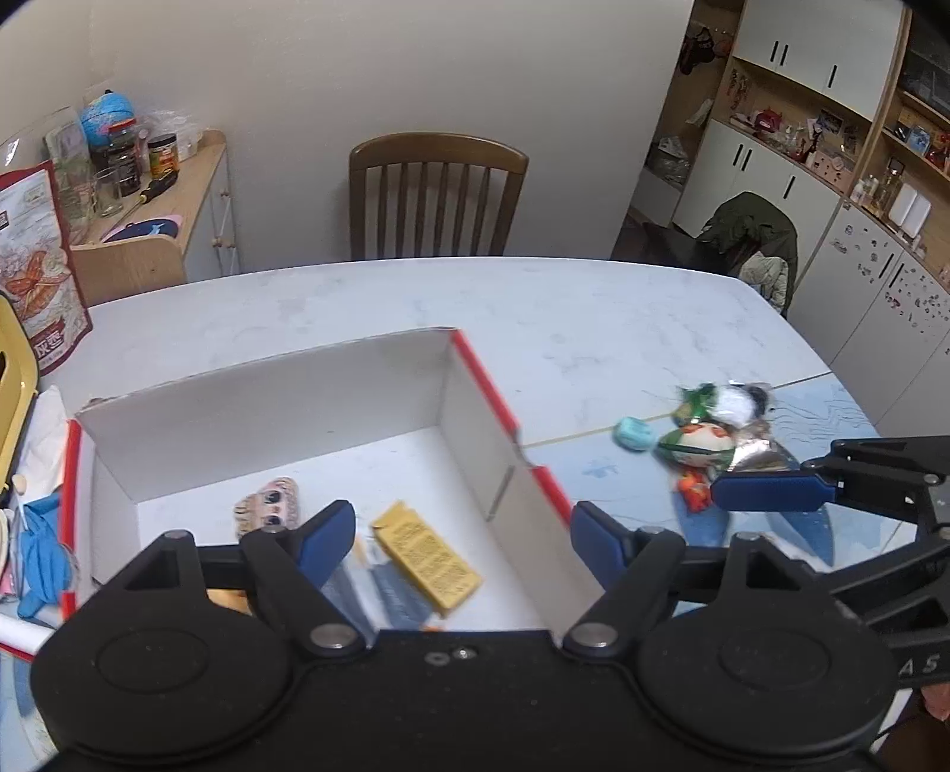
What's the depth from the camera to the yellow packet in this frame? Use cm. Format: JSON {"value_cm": 27.2}
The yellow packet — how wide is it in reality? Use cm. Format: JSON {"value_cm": 3.4}
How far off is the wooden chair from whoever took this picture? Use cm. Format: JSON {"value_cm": 107.2}
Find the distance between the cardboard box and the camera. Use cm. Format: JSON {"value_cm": 28.4}
